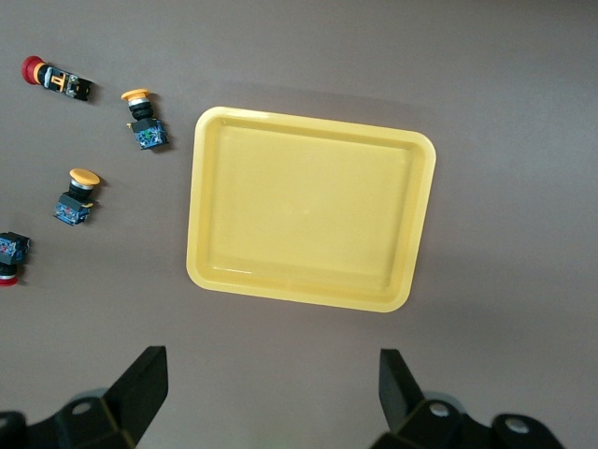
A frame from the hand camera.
<question>how far away is the spot at pixel (x=482, y=54) from the camera in this shot
(in centimetres)</question>
<answer>I'd estimate 49.1 cm.</answer>
<question>How far from the spot at pixel (x=101, y=143) is the spot at pixel (x=254, y=173) in centimetres?</question>
<answer>Somewhere around 23.2 cm.</answer>
<question>How far is the spot at pixel (x=371, y=422) from where the picture was taken in centimetres?</question>
<answer>Depth: 61.3 cm.</answer>
<question>How far is the spot at pixel (x=122, y=252) located from the spot at pixel (x=371, y=422) in centimetres?</question>
<answer>That's roughly 49.9 cm.</answer>
<question>Next, the distance between the spot at pixel (x=482, y=54) and the spot at pixel (x=56, y=171). (in centimetres)</question>
<answer>About 64.0 cm, straight-line.</answer>
<question>Say the depth of the spot at pixel (x=101, y=143). (in centimetres)</question>
<answer>Somewhere near 53.3 cm.</answer>
<question>the depth at the spot at pixel (x=122, y=252) in centimetres?</question>
<answer>Its depth is about 56.6 cm.</answer>
<question>Give me the depth of the spot at pixel (x=56, y=171). (in centimetres)</question>
<answer>The depth is 54.3 cm.</answer>
